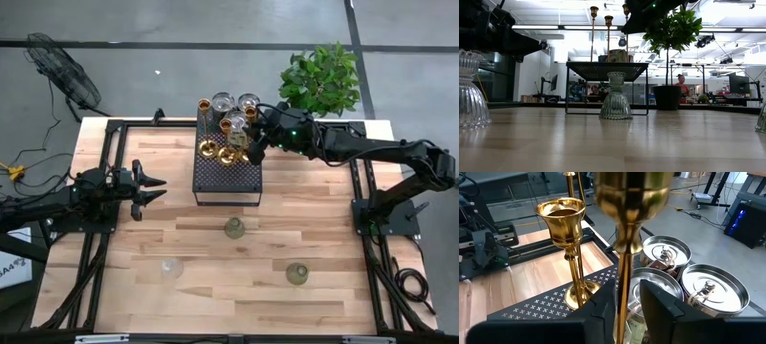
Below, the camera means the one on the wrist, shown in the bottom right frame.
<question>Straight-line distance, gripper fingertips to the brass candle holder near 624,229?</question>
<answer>5.0 centimetres</answer>
